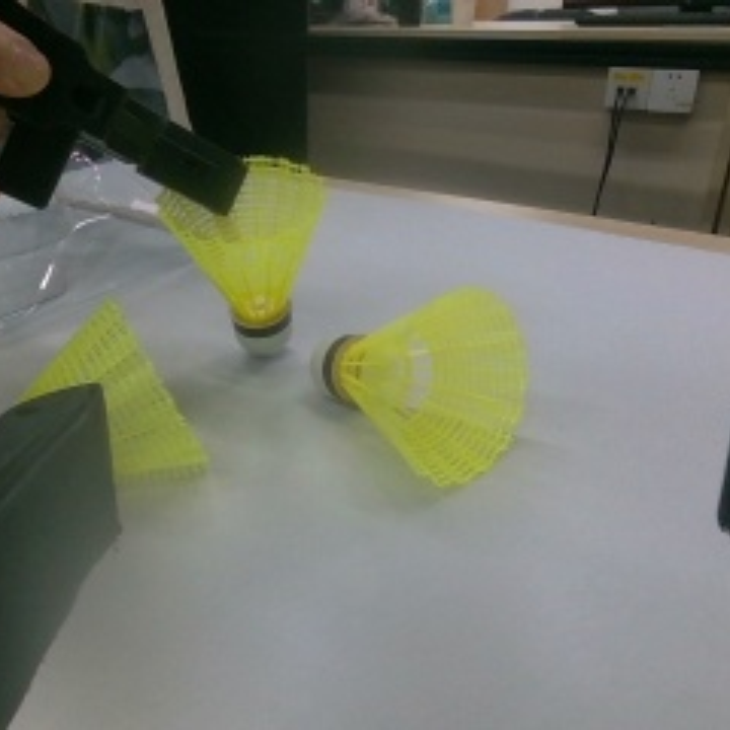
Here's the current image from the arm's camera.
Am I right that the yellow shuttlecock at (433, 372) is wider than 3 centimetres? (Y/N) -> Y
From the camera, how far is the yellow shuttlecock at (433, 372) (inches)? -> Roughly 9.8 inches.
